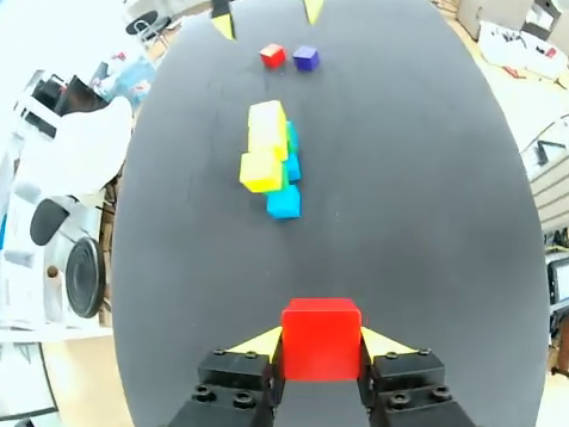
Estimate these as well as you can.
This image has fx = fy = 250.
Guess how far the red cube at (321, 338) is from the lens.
0.087 m
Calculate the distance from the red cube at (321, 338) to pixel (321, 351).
0.005 m
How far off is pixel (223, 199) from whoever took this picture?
0.338 m
